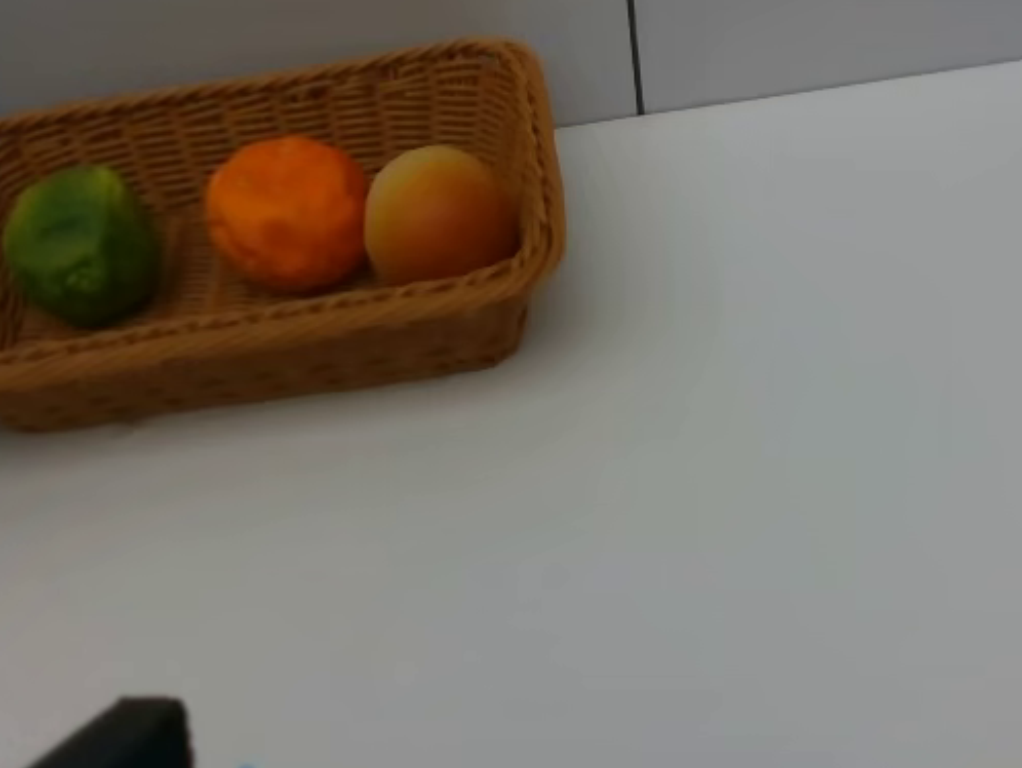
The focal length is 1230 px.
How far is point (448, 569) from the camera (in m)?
0.482
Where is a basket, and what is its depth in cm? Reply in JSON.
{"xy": [216, 341], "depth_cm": 48.9}
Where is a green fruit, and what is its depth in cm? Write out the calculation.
Position in the image: (81, 235)
Opposite edges: (47, 179), (117, 318)
Size in the image = sqrt((117 - 47)**2 + (318 - 179)**2) = 156 px
True size ~ 6.7 cm
Depth = focal length * true size / size in the image = 1230 * 6.7 / 156 = 52.8 cm
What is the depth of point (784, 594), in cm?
45.6
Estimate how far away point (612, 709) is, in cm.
43.1
